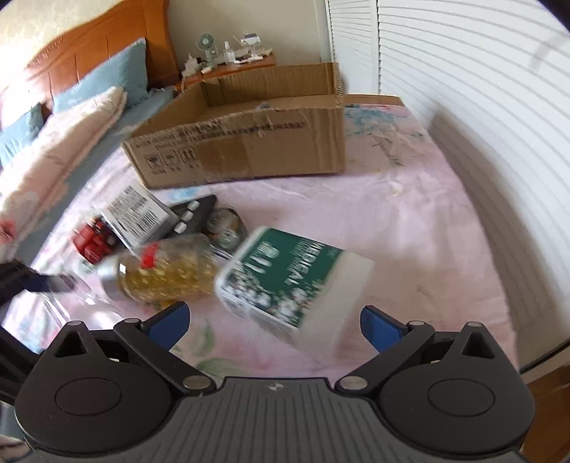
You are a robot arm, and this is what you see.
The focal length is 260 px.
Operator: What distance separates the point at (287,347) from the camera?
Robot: Roughly 163 mm.
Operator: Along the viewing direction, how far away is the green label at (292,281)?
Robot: Roughly 147 mm.
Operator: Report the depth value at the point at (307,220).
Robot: Roughly 233 mm.
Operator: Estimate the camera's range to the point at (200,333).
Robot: Roughly 179 mm.
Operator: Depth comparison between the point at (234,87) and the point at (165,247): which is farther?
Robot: The point at (234,87).
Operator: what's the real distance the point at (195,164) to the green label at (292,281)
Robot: Roughly 195 mm.
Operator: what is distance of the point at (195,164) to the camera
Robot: Roughly 274 mm.
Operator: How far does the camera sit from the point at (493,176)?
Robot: Roughly 300 mm.
